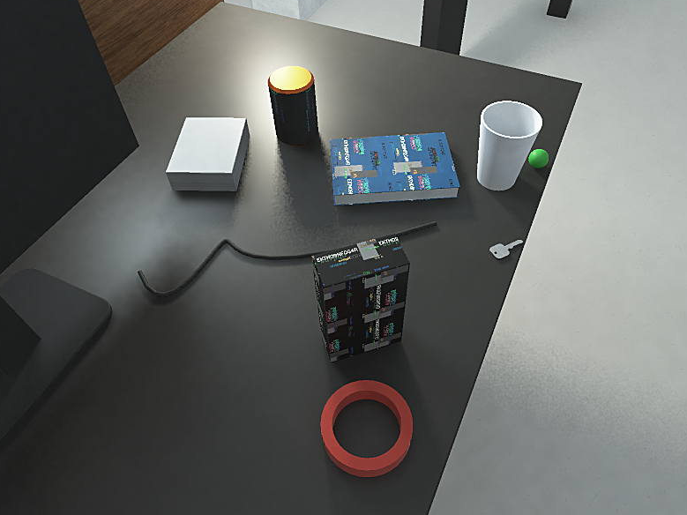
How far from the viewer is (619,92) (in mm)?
2214

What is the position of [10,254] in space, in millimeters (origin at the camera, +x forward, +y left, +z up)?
(625, 391, 4)

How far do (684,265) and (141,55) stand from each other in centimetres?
163.8

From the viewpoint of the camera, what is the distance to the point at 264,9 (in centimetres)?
264.2

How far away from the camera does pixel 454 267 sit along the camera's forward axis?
740mm

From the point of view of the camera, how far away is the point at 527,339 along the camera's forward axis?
4.949 ft

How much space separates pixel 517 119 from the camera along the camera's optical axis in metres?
0.798

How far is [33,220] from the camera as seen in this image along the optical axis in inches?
25.18

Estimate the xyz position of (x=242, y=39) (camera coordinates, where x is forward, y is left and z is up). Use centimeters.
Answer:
(113.2, 21.4, 46.4)

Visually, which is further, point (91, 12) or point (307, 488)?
point (91, 12)

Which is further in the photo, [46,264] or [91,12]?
[91,12]

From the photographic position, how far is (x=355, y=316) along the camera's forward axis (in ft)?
1.930

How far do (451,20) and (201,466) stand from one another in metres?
1.828

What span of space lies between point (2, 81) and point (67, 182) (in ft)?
0.481

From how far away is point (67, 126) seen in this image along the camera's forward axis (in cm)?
63.9

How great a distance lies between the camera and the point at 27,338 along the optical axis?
656 mm

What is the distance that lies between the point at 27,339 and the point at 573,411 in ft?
4.117

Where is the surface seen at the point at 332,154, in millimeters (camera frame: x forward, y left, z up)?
(859, 18, 166)

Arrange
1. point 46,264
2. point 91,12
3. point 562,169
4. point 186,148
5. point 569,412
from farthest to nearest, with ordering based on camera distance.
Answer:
1. point 562,169
2. point 569,412
3. point 91,12
4. point 186,148
5. point 46,264

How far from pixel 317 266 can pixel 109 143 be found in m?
0.365

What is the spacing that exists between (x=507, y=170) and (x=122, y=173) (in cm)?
61.7

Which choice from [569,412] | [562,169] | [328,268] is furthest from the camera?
[562,169]
